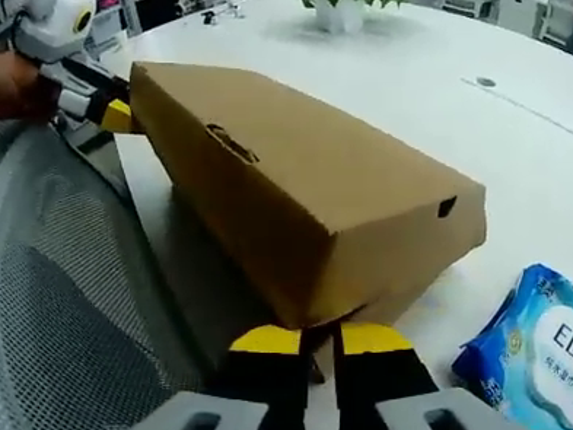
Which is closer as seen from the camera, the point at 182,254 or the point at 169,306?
the point at 169,306

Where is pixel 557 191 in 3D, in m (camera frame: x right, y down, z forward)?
(0.320, -0.019, 0.259)

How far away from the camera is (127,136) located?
494 millimetres

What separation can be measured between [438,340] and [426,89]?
0.415 m

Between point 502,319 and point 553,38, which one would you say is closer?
point 502,319

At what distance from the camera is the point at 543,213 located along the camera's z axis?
0.246 metres

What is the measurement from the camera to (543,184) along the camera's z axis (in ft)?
0.890

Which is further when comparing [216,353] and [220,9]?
[220,9]

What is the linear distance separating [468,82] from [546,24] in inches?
110.89

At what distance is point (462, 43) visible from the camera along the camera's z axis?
610 mm

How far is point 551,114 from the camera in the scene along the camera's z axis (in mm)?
359

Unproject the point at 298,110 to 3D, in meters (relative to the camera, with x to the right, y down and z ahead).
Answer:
(0.007, -0.071, 0.201)

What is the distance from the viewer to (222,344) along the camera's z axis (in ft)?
0.748

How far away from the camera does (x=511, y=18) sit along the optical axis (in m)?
1.887

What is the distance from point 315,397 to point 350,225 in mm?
160

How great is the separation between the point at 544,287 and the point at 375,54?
1.908 feet

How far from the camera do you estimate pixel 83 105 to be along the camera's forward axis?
22.7 centimetres

